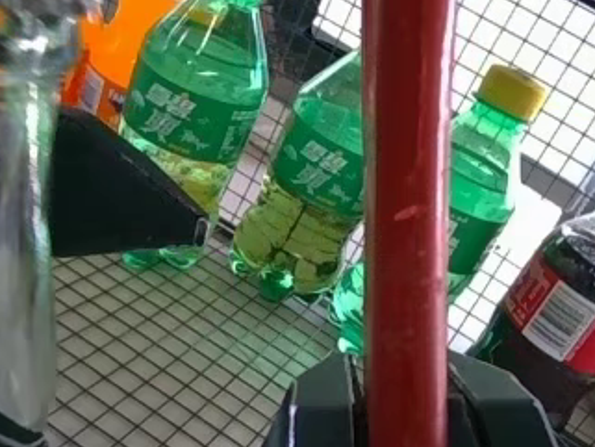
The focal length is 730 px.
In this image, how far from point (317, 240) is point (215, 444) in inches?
4.80

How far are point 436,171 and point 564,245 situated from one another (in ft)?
0.905

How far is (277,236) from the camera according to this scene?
37.0 cm

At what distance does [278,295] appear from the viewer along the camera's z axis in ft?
1.256

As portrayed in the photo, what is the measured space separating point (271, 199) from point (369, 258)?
0.989ft

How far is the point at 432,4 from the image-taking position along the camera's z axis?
6.5 cm

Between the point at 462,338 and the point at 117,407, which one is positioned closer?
the point at 117,407

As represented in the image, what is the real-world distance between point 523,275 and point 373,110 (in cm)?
28.6

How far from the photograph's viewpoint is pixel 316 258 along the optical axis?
14.54 inches

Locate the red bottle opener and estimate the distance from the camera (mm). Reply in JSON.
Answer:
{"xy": [406, 219], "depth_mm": 66}

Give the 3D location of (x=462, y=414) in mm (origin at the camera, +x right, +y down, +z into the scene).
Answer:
(17, 20, 74)

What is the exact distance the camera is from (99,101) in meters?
0.382

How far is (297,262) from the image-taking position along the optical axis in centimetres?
37.2

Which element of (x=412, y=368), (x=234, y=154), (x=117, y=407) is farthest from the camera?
(x=234, y=154)

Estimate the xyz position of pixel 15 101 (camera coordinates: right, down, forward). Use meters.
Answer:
(-0.042, -0.018, 0.113)

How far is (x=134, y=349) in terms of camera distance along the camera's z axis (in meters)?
0.307

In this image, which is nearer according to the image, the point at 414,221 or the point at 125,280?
the point at 414,221

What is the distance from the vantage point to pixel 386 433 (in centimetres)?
6.6
